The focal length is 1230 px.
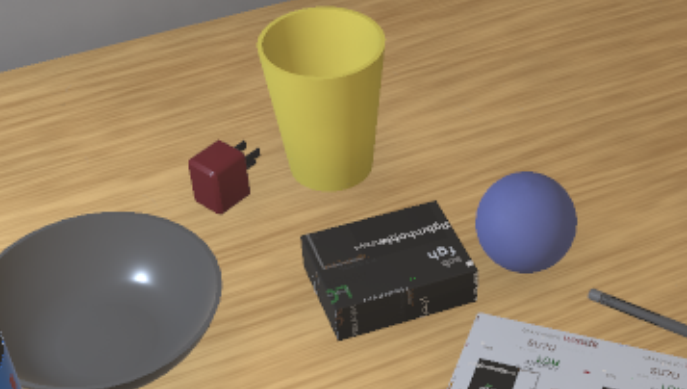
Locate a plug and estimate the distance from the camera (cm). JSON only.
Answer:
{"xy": [222, 176], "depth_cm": 79.7}

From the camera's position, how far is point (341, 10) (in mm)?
812

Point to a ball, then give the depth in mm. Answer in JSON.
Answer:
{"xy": [526, 222], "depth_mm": 719}

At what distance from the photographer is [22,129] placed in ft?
2.943

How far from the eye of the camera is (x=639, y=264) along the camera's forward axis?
0.761m

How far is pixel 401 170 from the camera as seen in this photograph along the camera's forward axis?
2.764 feet

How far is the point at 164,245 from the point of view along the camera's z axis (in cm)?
75.6

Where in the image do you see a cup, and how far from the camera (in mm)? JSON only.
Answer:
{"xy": [326, 106], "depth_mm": 773}

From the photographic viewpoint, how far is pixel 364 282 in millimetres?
723
